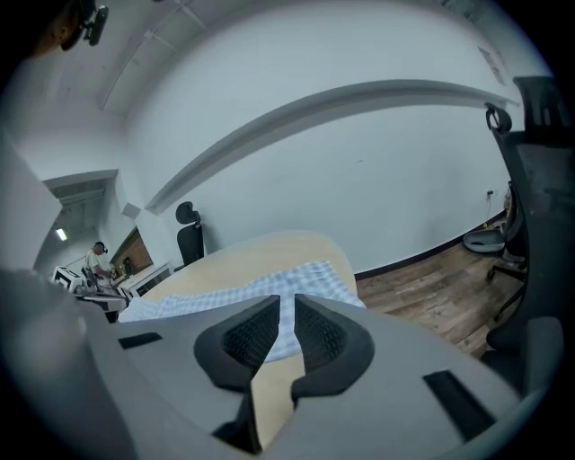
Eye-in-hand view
Input: how far is point (x=235, y=239) from point (x=239, y=249) in real life
Use m. Answer in JSON.
Output: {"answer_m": 0.553}
Input: Depth comparison between point (x=332, y=159) and point (x=235, y=239): which is farther? Answer in JSON.
Output: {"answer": "point (x=235, y=239)"}
Input: What distance is point (x=225, y=179) from the camera at (m)? Answer in JSON.
Output: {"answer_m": 1.084}
